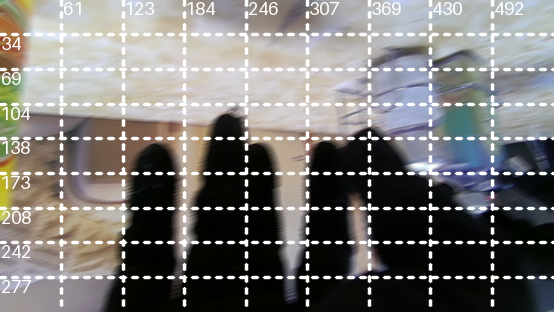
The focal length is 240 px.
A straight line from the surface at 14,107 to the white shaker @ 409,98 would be 22.9 centimeters long.
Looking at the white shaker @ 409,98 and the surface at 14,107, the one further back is the white shaker @ 409,98.
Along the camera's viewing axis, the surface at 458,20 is 15.8 centimeters out.
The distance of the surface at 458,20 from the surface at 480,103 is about 7.3 centimeters.
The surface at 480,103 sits 18.9 centimeters from the camera.
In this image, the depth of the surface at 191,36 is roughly 16.4 centimeters.
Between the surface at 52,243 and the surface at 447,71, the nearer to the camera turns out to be the surface at 447,71.
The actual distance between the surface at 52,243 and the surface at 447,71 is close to 42.8 centimeters.
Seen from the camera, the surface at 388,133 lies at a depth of 19.3 centimeters.
